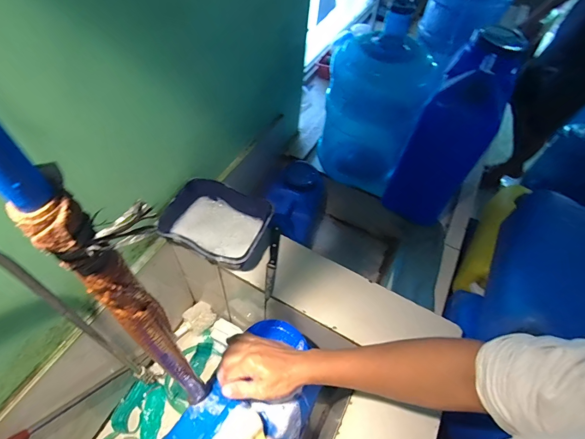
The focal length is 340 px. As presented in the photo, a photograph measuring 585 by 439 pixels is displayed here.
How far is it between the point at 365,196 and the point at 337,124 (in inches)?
10.70

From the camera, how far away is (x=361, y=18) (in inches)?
68.50

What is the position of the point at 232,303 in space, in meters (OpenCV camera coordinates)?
(-0.184, 0.257, 1.008)

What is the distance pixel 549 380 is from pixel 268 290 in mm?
460

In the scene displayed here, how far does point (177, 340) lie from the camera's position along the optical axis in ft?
2.994

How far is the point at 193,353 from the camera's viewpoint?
0.924 m

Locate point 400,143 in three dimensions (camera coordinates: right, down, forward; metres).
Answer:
(0.332, -0.235, 1.062)

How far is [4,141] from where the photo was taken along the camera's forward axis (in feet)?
0.469

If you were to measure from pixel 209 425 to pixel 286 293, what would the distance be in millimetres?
261

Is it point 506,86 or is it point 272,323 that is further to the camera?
point 506,86

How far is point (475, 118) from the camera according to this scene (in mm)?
780

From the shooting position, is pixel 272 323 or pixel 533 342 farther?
pixel 272 323

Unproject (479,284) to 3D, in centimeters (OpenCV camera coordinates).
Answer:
(44.9, 15.7, 83.4)

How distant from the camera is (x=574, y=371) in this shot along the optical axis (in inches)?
11.21

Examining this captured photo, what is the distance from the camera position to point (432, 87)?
0.880 m

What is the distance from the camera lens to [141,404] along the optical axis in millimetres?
843

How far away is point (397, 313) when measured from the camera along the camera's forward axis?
66.1 centimetres

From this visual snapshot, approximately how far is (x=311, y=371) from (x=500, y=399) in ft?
0.744

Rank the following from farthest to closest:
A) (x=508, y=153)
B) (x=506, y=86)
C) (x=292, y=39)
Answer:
1. (x=508, y=153)
2. (x=292, y=39)
3. (x=506, y=86)

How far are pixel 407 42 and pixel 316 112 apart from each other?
20.17 inches

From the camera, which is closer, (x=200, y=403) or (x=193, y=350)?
(x=200, y=403)

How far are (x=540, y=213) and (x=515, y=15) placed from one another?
1.994 meters

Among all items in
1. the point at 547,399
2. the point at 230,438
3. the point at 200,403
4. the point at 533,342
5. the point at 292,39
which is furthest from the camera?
the point at 292,39
